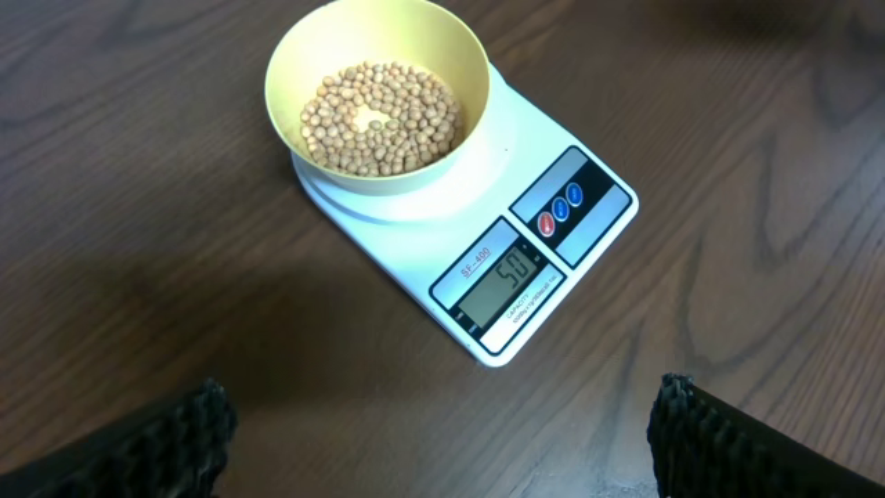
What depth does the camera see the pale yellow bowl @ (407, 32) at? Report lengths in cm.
about 27.7 centimetres
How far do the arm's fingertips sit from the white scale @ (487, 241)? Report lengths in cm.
about 18.4 centimetres
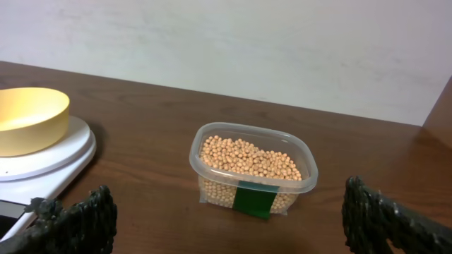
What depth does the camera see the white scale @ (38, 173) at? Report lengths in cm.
about 26.8 centimetres
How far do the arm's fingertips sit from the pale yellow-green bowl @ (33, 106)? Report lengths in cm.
about 36.9 centimetres
